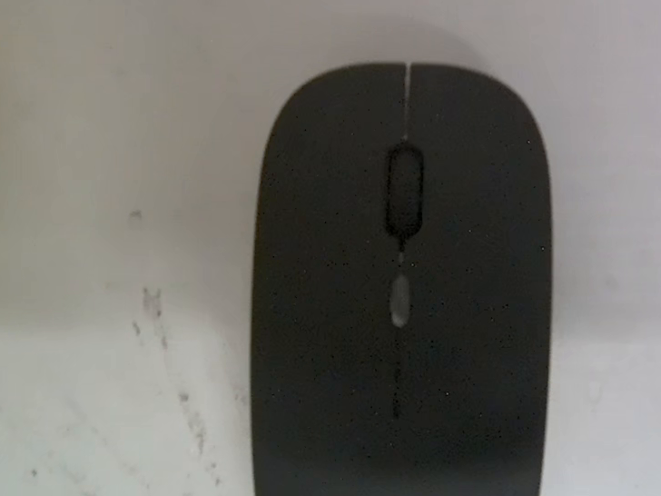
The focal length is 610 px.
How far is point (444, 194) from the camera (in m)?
0.11
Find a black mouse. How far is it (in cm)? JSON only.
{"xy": [406, 220], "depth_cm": 11.4}
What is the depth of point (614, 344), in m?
0.13
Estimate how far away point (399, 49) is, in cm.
12.9
